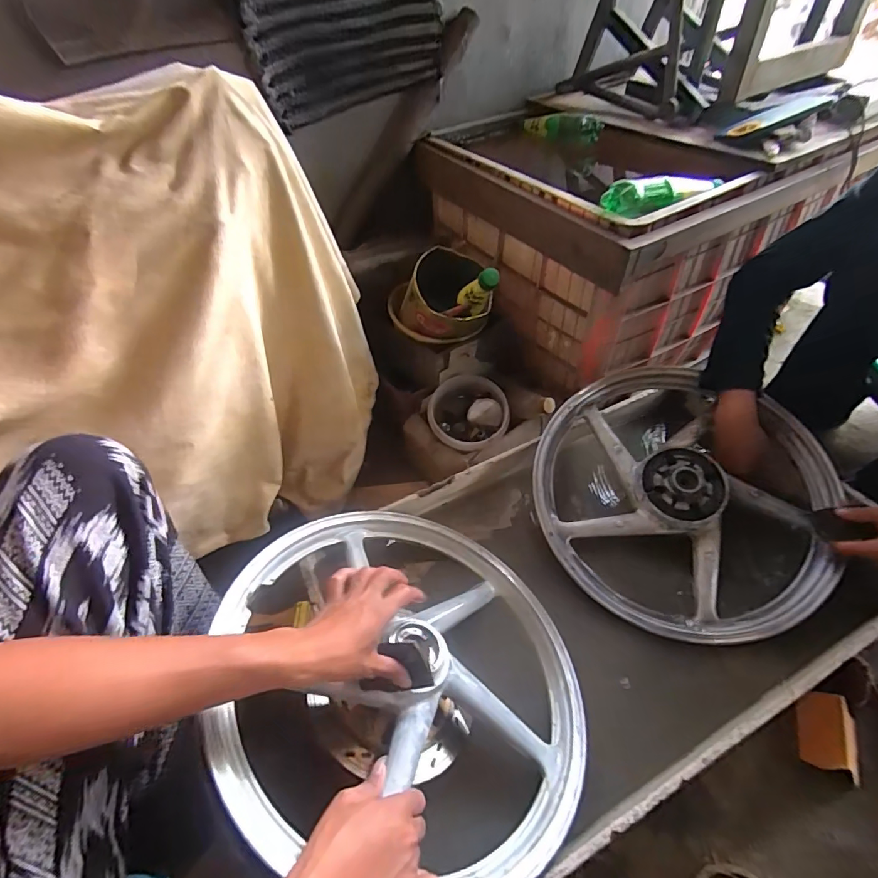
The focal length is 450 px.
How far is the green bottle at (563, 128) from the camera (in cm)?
99.9
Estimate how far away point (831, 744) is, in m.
0.55
